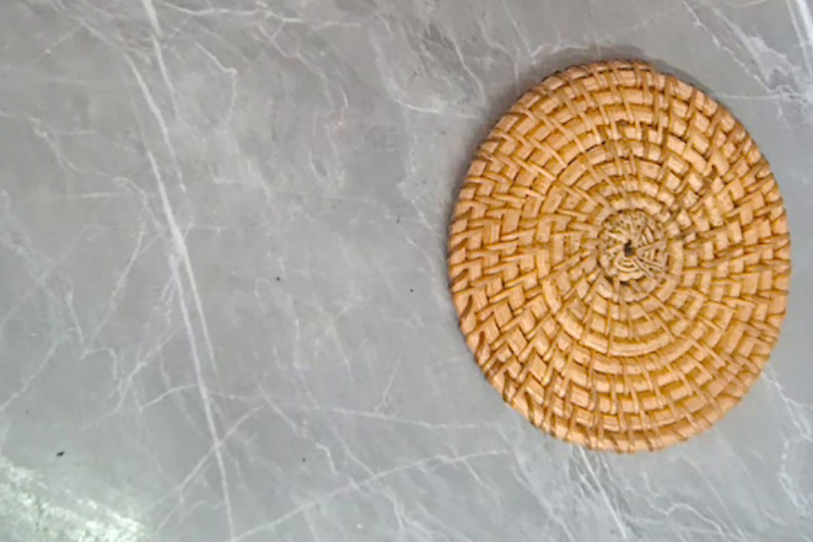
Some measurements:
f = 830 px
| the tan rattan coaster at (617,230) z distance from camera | 9.7 in |
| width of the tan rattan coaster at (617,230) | 4.2 in |
